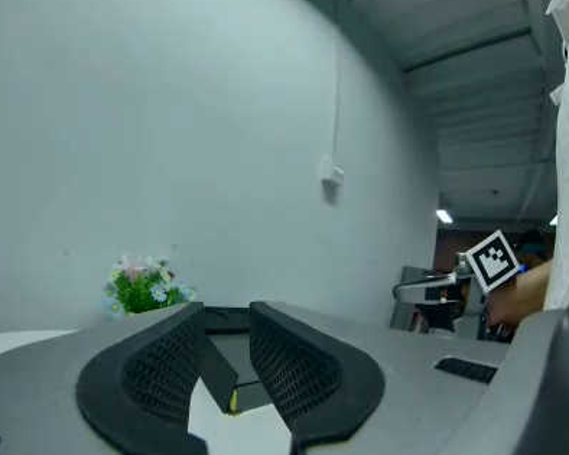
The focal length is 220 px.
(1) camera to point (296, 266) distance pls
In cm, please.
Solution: The depth is 78.8 centimetres.
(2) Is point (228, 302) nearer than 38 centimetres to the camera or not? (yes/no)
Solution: no
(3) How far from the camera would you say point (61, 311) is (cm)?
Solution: It's roughly 31.0 centimetres from the lens.
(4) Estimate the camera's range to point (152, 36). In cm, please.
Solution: The camera is 36.4 centimetres from point (152, 36).
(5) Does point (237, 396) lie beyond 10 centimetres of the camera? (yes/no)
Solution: yes
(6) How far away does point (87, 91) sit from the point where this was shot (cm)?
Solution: 29.1 centimetres from the camera.
